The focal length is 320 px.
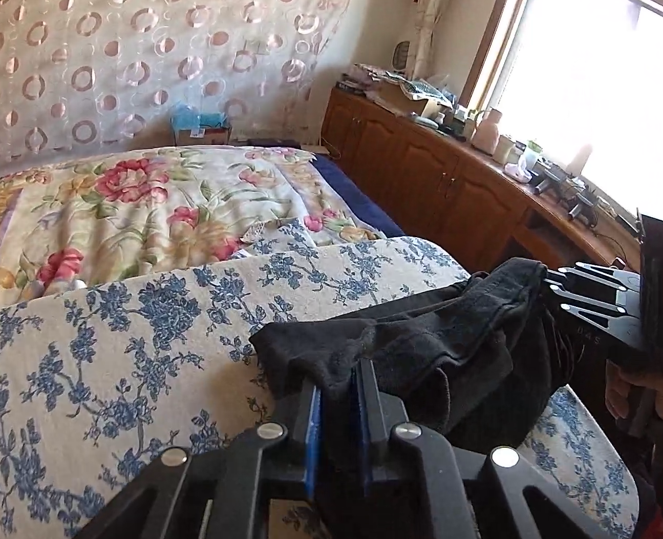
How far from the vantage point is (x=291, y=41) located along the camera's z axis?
58.90 inches

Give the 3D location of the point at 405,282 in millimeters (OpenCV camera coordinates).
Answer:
(76, 13, 320)

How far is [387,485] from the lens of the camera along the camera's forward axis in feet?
0.194

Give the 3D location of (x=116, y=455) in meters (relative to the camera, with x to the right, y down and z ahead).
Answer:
(-0.129, 0.106, 0.129)

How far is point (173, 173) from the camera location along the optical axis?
90.5 cm

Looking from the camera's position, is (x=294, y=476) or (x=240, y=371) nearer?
(x=294, y=476)

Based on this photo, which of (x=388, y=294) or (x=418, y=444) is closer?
(x=418, y=444)

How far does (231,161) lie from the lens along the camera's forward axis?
42.54 inches

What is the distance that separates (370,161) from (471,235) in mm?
761

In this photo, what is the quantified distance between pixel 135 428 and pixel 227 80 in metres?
1.881

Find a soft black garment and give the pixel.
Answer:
[422, 339]

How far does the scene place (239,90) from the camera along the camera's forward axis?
158.9cm

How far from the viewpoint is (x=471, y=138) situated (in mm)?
1387

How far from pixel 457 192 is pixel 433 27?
119.5 cm

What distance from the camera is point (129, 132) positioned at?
139.6 cm

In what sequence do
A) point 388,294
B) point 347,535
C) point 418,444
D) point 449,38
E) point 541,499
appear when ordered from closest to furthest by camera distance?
1. point 541,499
2. point 418,444
3. point 347,535
4. point 388,294
5. point 449,38

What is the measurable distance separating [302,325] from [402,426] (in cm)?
14.0

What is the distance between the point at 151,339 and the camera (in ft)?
0.648

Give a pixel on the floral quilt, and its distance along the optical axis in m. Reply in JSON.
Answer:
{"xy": [89, 349], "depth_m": 0.173}
